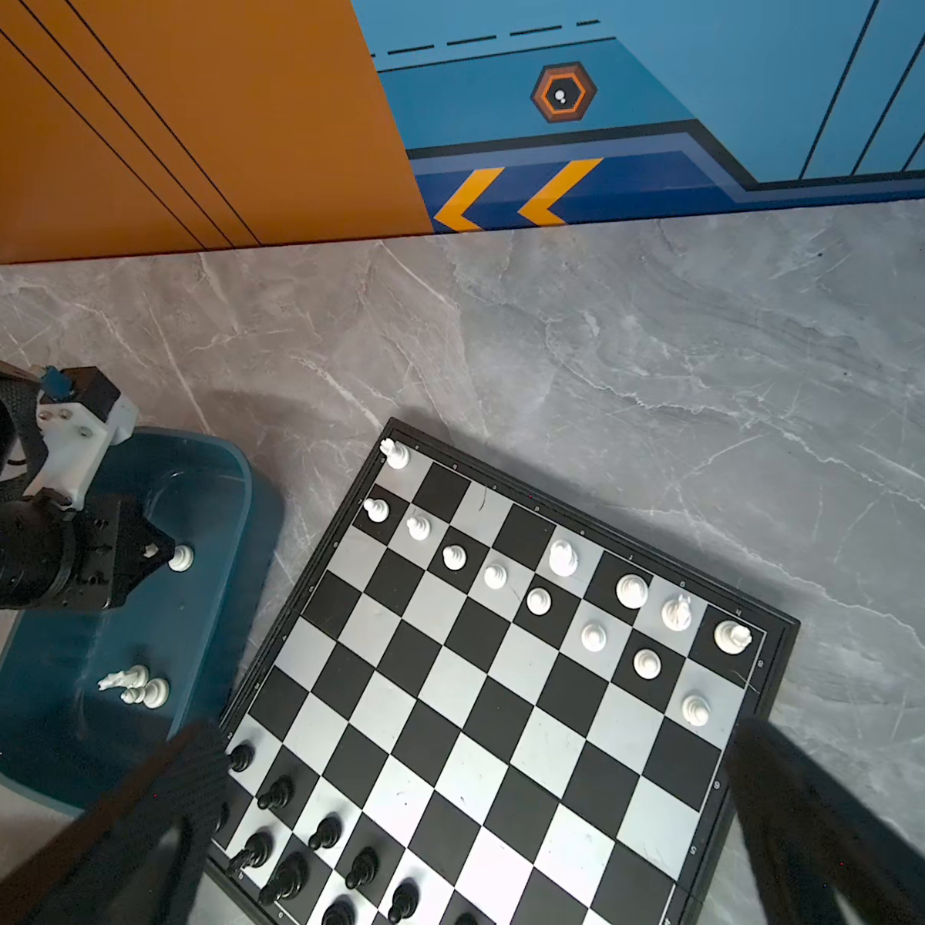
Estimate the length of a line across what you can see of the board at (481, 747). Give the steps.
Actual size ≈ 31.6 cm
Opposite edges: (266, 640), (713, 863)
Size in pixels = √((713 - 266)² + (863 - 640)²) = 500 px
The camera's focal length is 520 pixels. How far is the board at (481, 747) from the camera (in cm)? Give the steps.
Depth = focal length × actual size / size in pixels = 520 × 31.6 / 500 = 32.9 cm
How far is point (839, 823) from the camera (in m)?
0.068
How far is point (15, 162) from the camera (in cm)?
50.3
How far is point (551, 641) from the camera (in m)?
0.346
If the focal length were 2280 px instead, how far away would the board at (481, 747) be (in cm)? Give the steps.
Depth = focal length × actual size / size in pixels = 2280 × 31.6 / 500 = 144.1 cm
